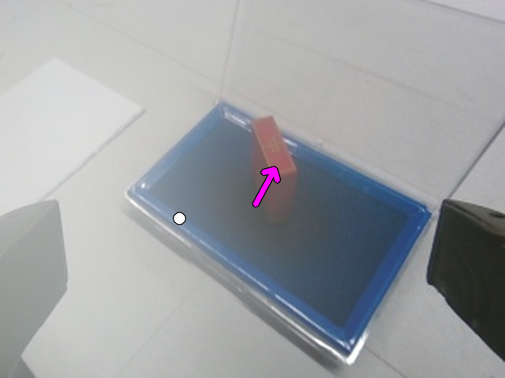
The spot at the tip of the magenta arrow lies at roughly 0.149 metres from the camera.
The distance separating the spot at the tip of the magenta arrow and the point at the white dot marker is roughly 0.062 metres.
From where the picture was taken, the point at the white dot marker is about 0.184 metres away.
